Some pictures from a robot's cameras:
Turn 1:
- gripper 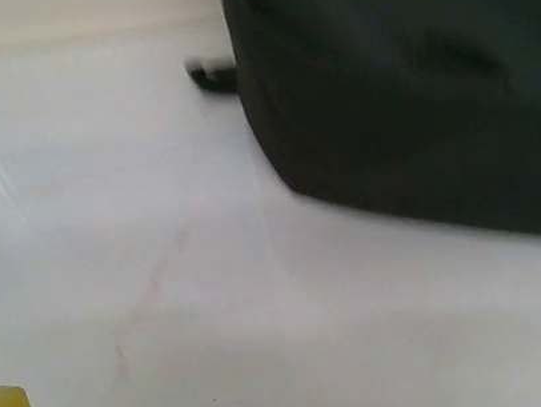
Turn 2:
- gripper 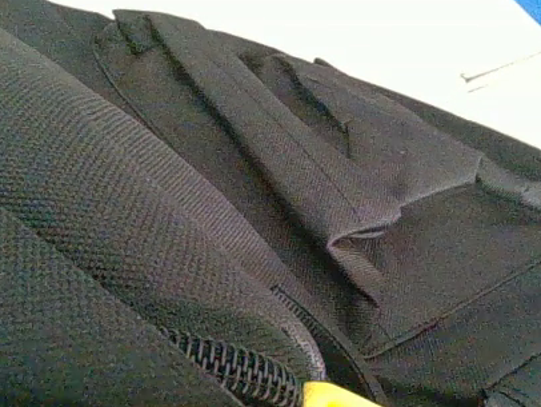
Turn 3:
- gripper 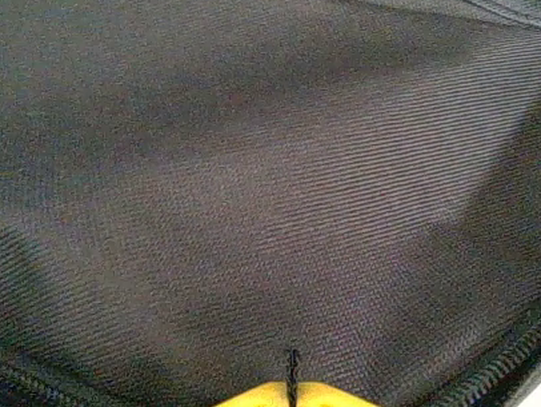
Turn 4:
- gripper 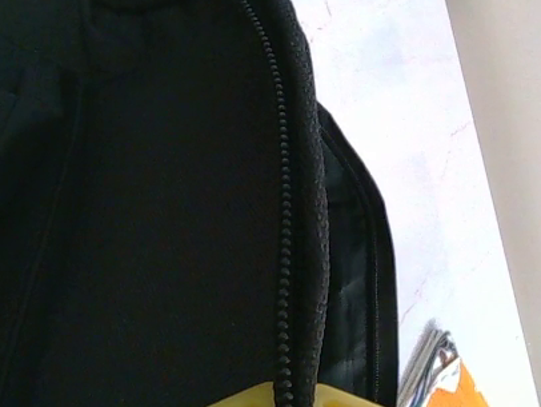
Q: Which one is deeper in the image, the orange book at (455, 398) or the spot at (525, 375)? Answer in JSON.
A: {"value": "spot at (525, 375)"}
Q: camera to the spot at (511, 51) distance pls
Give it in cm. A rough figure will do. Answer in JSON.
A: {"value_cm": 69}
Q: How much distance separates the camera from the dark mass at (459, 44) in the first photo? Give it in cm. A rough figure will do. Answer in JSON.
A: {"value_cm": 21}
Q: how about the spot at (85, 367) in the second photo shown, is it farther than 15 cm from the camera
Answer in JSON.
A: {"value": false}
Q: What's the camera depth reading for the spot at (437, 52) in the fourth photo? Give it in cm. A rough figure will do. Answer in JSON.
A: {"value_cm": 65}
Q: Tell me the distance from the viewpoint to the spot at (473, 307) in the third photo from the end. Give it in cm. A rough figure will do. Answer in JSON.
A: {"value_cm": 23}
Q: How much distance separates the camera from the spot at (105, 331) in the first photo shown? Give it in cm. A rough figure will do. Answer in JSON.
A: {"value_cm": 24}
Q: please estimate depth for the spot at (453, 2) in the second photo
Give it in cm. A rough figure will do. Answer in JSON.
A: {"value_cm": 69}
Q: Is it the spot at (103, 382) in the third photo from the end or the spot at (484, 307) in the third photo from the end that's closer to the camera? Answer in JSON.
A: {"value": "spot at (103, 382) in the third photo from the end"}
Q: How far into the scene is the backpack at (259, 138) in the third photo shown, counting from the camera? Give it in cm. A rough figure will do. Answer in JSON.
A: {"value_cm": 15}
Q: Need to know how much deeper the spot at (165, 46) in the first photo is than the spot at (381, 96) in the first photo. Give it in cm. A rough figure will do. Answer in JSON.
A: {"value_cm": 23}
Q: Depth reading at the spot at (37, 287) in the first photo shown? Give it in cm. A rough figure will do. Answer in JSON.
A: {"value_cm": 26}
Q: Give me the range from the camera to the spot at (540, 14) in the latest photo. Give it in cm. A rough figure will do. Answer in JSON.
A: {"value_cm": 66}
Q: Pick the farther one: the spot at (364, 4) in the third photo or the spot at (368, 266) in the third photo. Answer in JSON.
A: {"value": "spot at (364, 4) in the third photo"}
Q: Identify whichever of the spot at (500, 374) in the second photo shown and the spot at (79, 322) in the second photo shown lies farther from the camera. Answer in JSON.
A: {"value": "spot at (500, 374) in the second photo shown"}
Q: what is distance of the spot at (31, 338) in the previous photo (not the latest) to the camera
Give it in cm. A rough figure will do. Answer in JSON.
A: {"value_cm": 11}
